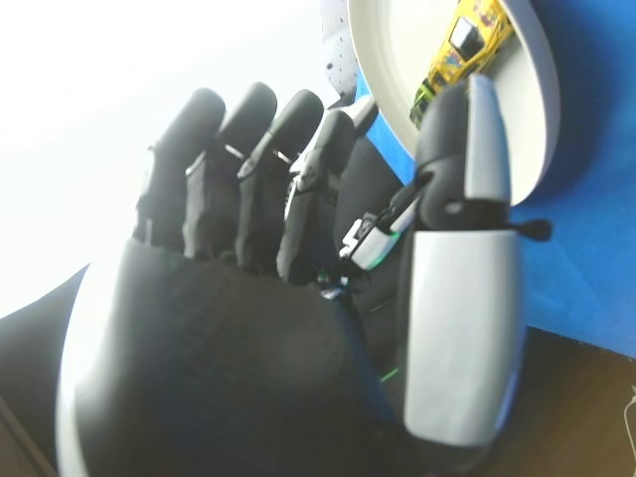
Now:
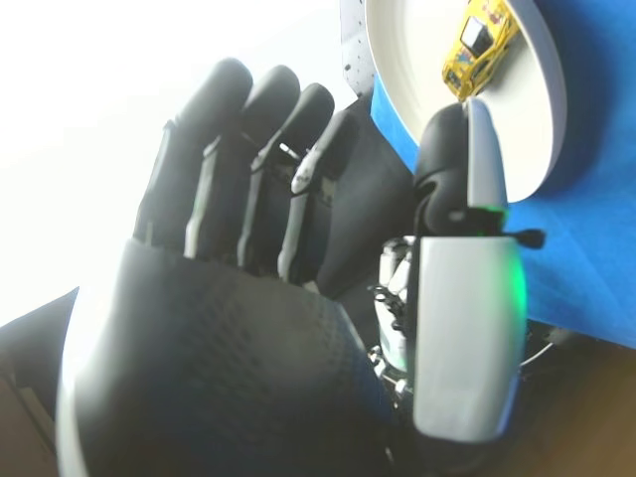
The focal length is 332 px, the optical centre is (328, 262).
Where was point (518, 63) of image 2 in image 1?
[509, 67]
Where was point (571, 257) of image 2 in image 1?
[557, 263]
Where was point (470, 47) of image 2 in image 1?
[459, 49]
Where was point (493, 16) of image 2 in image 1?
[484, 18]
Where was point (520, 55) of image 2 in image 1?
[511, 59]
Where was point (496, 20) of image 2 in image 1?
[487, 22]
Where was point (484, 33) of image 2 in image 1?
[474, 35]
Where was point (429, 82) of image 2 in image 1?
[415, 84]
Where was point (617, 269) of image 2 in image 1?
[604, 276]
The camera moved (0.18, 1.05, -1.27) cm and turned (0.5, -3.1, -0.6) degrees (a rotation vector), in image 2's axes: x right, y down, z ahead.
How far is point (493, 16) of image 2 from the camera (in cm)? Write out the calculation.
Same point in image 1: (484, 18)
Lens distortion: too large to triangulate
Estimated depth ~ 20.4 cm
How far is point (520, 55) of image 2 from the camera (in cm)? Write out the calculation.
Same point in image 1: (511, 59)
Lens distortion: too large to triangulate
Estimated depth ~ 21.9 cm
